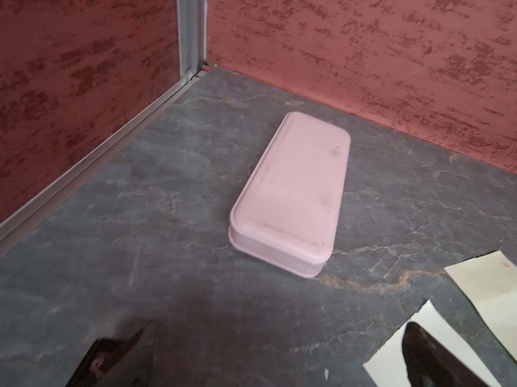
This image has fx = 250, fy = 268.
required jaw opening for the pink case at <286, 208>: 3 inches
